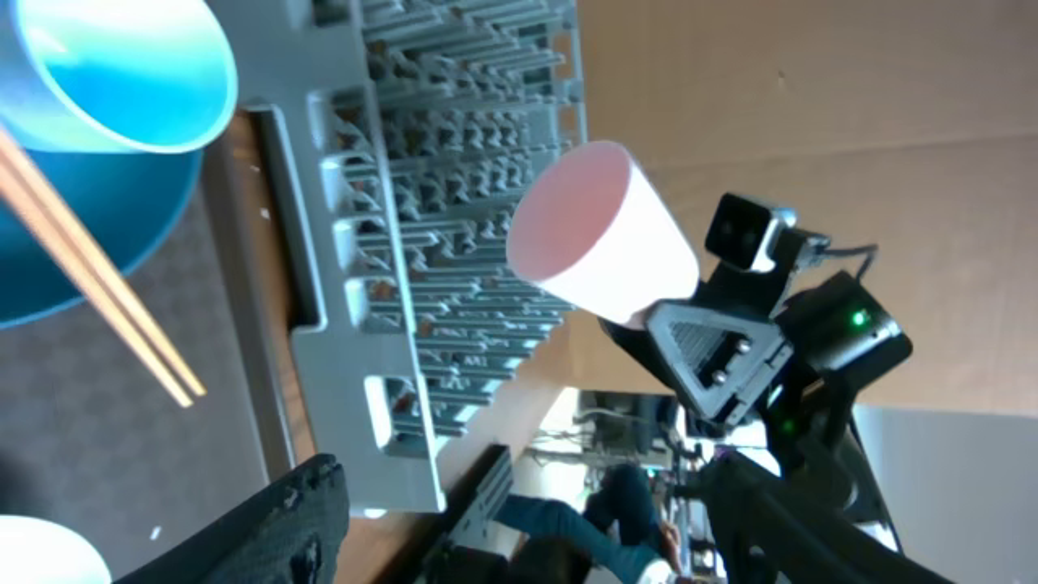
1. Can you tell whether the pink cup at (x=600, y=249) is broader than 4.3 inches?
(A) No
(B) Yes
(A)
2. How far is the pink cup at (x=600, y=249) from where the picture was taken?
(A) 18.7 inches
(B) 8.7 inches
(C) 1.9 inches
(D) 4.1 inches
(B)
